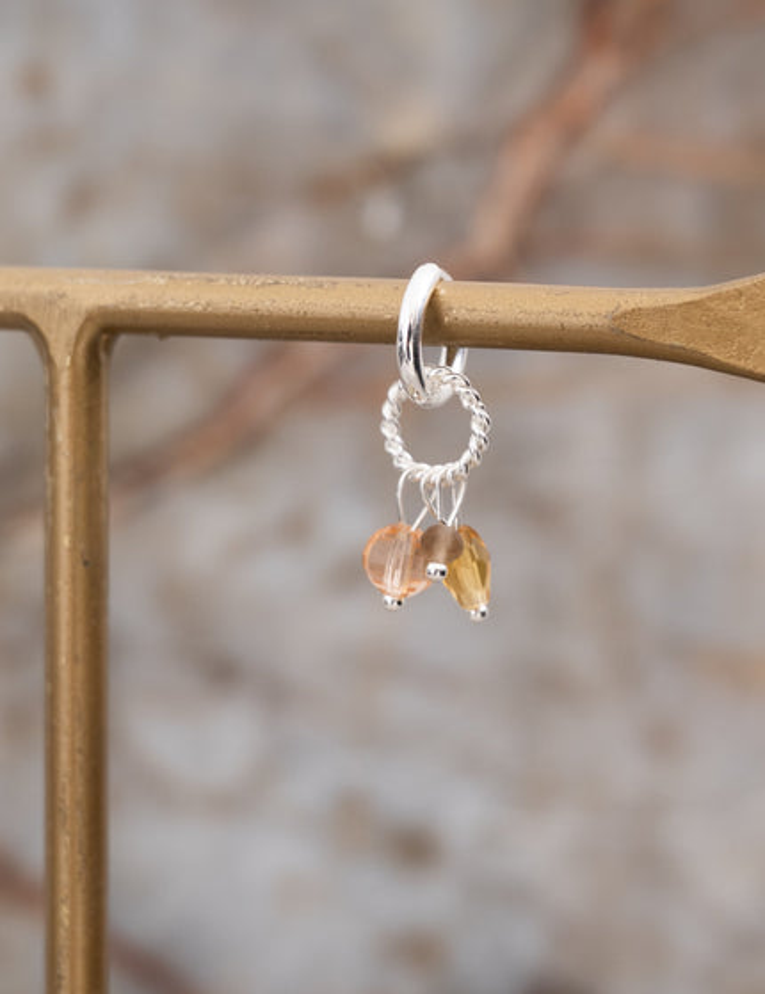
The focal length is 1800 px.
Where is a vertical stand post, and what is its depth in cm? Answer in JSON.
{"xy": [79, 662], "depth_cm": 15.7}
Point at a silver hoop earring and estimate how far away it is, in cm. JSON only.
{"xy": [438, 484], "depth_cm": 15.9}
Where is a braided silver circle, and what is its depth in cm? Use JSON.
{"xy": [475, 431], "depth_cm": 15.7}
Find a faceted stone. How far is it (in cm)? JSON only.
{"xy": [470, 573], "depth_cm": 16.5}
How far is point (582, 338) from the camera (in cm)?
14.6
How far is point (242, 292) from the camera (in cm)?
15.1
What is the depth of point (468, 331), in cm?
14.9
